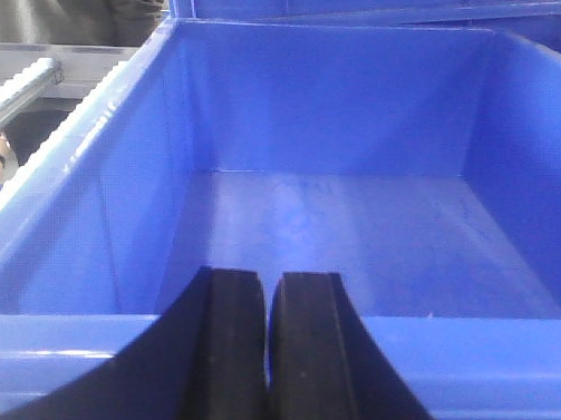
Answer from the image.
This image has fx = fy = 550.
<question>Give an estimate of the distance between the point at (496, 91) and the blue bin seen at (337, 237). Use meters.</question>
<answer>0.220</answer>
<question>Need the closer of the point at (244, 364) and the point at (496, 91) to the camera.</question>
<answer>point at (244, 364)</answer>
<question>Can you see whether the point at (323, 295) or the blue bin seen at (337, 237) is farther from the camera?</question>
<answer>blue bin seen at (337, 237)</answer>
<question>Please compute the straight-line distance between the point at (166, 144) and the point at (468, 111). Use meters.</question>
<answer>0.332</answer>
<question>Camera distance of the point at (468, 111) in meters?</question>
<answer>0.599</answer>
<question>Depth of the point at (166, 144) from the viewer in meters?</question>
<answer>0.463</answer>
